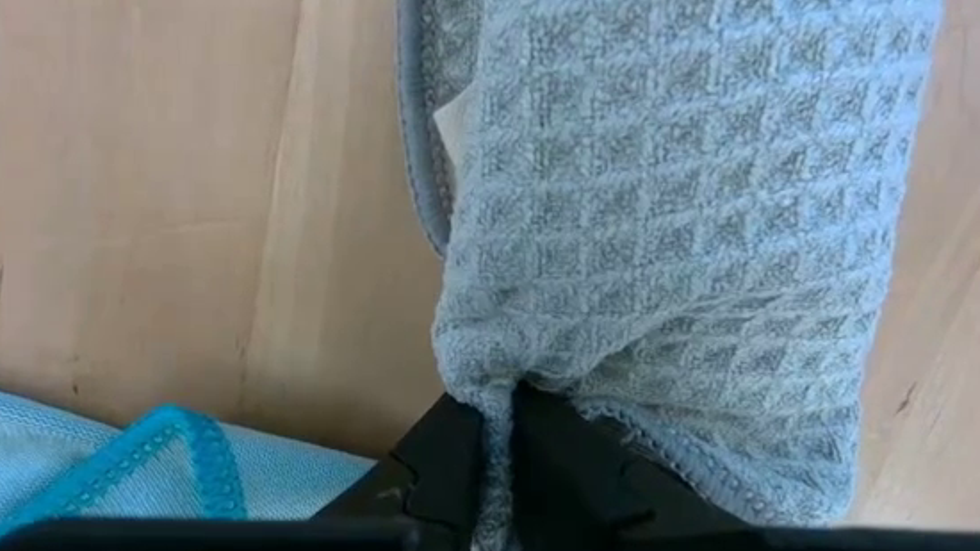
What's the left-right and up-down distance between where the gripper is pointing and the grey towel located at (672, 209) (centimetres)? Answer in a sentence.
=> The move is 2.4 centimeters to the right and 4.0 centimeters up.
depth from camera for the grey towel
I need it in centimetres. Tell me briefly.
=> It's about 8.3 centimeters away.
